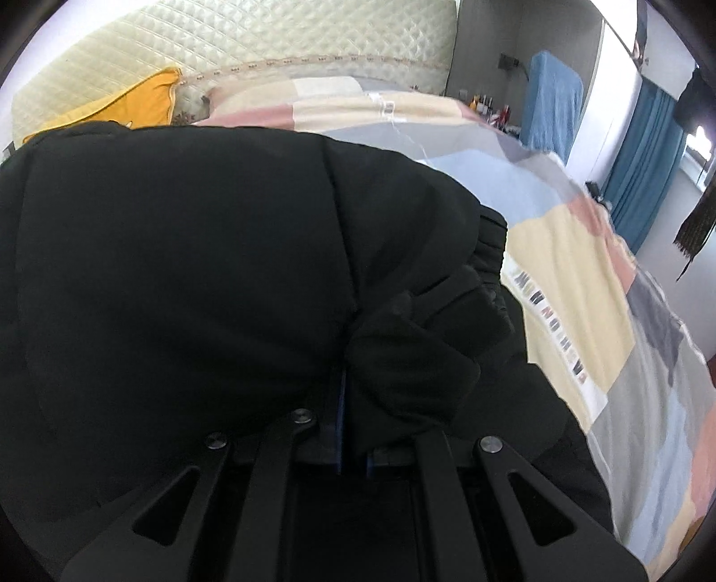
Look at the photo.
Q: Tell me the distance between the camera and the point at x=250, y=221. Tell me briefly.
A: Around 7.6 centimeters.
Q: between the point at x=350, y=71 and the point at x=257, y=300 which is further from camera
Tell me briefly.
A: The point at x=350, y=71 lies farther out.
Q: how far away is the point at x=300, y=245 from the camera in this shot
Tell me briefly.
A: About 8.2 centimeters from the camera.
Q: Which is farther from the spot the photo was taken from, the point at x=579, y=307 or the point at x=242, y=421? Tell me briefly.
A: The point at x=579, y=307 is further.
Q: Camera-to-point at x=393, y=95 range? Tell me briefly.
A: Looks like 52.9 centimeters.
